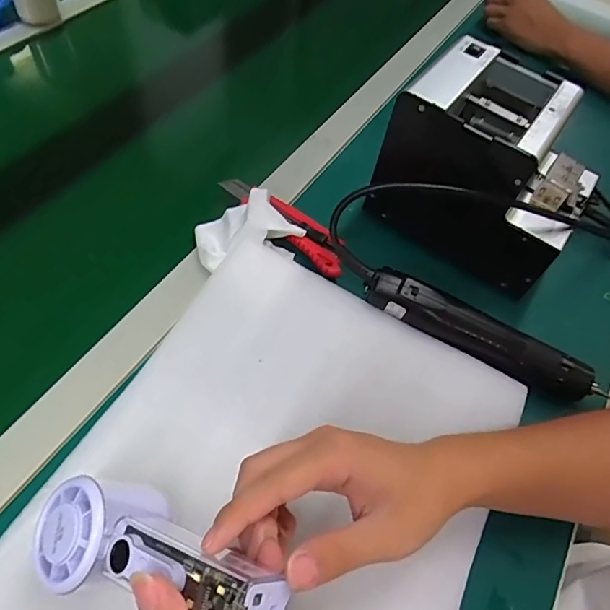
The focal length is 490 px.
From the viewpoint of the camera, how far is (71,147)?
1466 millimetres

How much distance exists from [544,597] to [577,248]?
32.3 centimetres

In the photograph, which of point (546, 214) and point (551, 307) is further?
point (551, 307)

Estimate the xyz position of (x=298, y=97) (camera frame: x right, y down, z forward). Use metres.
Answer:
(-0.020, -0.650, 1.530)

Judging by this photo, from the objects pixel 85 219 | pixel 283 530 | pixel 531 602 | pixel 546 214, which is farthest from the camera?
pixel 85 219

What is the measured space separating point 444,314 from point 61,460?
31.6 cm

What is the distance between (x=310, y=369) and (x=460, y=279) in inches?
7.99

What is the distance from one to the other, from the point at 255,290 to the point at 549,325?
1.007 feet

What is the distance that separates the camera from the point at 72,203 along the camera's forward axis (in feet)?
4.776

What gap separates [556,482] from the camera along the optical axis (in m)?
0.326

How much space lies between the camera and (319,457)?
25.8 centimetres

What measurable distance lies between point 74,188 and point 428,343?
1.368 metres

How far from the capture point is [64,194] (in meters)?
1.425

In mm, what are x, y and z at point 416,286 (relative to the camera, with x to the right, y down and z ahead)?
(94, -15, 412)

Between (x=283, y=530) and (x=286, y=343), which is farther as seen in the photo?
(x=286, y=343)

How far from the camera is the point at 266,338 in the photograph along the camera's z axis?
401 millimetres

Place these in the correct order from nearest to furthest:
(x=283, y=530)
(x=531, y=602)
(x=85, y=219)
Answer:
1. (x=283, y=530)
2. (x=531, y=602)
3. (x=85, y=219)

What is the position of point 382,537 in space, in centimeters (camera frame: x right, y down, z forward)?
(3.9, 11.8, 25.0)

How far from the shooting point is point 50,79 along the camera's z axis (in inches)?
29.32

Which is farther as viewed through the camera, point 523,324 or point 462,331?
point 523,324

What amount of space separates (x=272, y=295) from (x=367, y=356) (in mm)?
95

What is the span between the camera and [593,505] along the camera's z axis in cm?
33.5

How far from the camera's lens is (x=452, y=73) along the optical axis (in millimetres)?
469
